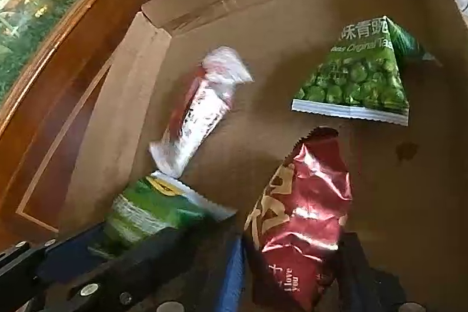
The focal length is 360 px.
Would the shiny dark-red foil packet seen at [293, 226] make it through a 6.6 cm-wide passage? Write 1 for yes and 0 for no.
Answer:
1
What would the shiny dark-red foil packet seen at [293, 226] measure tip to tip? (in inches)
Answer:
About 2.4 in.
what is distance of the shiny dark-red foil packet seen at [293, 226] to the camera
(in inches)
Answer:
About 4.3 in.
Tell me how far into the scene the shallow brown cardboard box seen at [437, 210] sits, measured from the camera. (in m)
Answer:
About 0.124 m.
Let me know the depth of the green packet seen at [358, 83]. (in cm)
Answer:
About 14.0 cm.
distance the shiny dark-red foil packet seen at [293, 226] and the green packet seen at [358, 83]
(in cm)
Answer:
About 6.4 cm.
